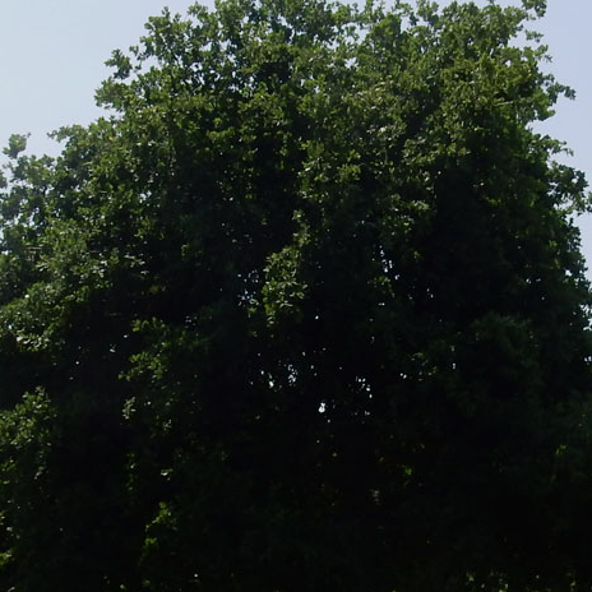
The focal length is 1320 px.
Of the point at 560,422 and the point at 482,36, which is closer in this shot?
the point at 560,422

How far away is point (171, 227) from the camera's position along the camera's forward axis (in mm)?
20856

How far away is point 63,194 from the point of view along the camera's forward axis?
24.7 metres

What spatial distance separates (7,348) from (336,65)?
7.49 metres

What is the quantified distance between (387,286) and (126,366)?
472 cm

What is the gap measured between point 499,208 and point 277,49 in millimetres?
4728

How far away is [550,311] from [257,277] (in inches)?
178

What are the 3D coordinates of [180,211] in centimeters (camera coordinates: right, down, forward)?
(-178, -131, 2036)

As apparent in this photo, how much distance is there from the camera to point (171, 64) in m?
23.1

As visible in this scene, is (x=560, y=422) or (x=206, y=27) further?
(x=206, y=27)

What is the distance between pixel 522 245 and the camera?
67.4 feet

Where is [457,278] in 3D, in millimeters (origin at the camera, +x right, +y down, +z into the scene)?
(2464, -266, 20060)

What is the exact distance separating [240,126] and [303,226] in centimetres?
255

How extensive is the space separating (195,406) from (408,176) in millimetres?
4629

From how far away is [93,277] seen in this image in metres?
21.0

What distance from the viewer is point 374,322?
18584mm

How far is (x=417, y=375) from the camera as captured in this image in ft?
61.8

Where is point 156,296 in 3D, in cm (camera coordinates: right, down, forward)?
(-225, 1, 2133)

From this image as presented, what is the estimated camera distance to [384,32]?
22259mm

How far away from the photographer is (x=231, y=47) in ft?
75.1

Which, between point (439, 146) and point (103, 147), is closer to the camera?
point (439, 146)
